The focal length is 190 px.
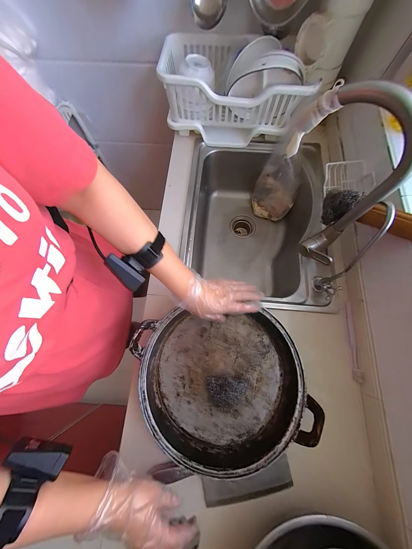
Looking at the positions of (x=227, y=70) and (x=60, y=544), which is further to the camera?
(x=227, y=70)

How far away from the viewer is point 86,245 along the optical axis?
394 millimetres

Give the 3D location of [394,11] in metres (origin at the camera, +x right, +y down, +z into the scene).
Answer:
(0.462, -0.645, 0.461)

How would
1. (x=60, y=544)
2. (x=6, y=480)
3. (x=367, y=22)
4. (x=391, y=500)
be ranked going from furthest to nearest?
(x=367, y=22)
(x=60, y=544)
(x=391, y=500)
(x=6, y=480)

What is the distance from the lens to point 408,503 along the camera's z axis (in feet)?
1.15

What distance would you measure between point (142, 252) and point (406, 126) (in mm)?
405

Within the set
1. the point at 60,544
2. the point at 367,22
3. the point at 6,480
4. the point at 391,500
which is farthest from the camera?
the point at 367,22

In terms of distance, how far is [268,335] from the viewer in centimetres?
46.9

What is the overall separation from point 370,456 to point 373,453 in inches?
0.43

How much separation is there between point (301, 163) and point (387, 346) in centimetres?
59.0

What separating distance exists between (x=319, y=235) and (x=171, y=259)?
38.9 cm

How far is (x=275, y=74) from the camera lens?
46.0 centimetres

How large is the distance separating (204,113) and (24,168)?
632mm

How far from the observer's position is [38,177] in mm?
206

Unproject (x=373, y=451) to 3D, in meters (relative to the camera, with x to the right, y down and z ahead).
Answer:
(0.354, 0.376, 0.399)

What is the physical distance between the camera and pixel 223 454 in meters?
0.39

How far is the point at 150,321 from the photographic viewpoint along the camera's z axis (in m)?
0.42

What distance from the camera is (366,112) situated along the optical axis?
541mm

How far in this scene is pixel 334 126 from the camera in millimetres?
625

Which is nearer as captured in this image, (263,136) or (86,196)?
(86,196)

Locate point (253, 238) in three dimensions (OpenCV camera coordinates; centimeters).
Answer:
(19.5, -14.8, 78.0)

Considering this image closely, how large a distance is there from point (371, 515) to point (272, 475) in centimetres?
18.3

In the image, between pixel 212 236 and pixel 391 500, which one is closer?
pixel 391 500
